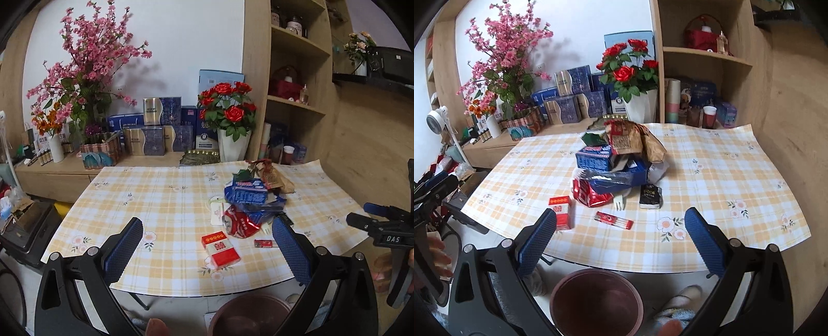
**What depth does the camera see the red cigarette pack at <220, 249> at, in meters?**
0.32

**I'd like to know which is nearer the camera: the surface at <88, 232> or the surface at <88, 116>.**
surface at <88, 232>

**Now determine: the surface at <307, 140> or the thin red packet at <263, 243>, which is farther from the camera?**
surface at <307, 140>

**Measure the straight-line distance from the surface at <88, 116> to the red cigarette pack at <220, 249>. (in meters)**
1.05

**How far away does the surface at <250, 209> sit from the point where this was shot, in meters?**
0.36

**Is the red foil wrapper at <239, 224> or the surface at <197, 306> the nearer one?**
red foil wrapper at <239, 224>

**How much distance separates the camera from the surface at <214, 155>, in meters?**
0.93

